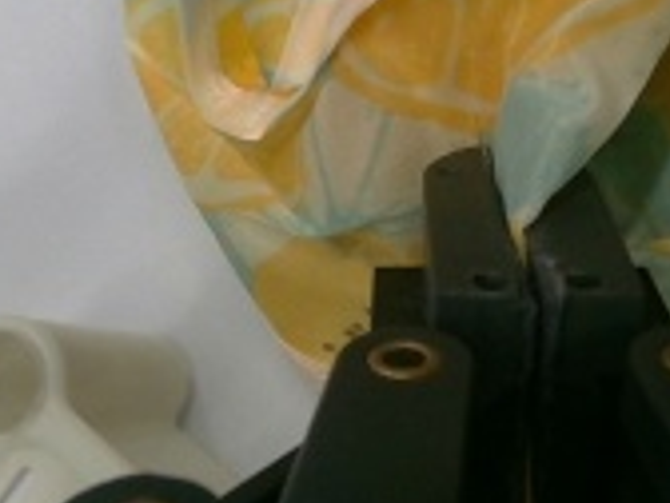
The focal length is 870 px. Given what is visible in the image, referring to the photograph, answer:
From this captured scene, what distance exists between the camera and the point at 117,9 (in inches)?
6.14

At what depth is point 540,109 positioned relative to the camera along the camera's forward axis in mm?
87

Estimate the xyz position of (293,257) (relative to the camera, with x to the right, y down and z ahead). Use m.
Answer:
(-0.005, 0.001, 0.114)

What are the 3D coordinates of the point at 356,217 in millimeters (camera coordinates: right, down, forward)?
(3, -4, 109)

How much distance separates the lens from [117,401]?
0.12 m

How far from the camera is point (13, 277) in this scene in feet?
0.51

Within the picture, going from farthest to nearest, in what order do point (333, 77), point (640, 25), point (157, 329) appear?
1. point (157, 329)
2. point (333, 77)
3. point (640, 25)

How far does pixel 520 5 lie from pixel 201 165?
49 mm

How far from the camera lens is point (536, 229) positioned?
87 millimetres

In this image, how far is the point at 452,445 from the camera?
0.06 meters

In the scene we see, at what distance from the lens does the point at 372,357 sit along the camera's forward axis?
7.3 centimetres

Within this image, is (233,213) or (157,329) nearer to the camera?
(233,213)

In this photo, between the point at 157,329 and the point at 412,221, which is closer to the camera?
the point at 412,221

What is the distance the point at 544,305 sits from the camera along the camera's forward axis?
80 millimetres

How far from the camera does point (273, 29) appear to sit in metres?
0.11

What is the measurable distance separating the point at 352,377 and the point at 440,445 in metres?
0.01

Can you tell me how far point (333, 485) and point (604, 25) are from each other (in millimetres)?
53

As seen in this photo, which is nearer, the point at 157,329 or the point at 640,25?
the point at 640,25

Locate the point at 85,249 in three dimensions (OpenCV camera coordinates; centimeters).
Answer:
(-4.2, -0.1, 15.1)

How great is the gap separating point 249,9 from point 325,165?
25mm

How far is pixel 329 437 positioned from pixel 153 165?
9.5 centimetres

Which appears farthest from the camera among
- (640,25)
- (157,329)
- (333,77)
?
(157,329)

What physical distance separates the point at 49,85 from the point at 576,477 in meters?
0.12
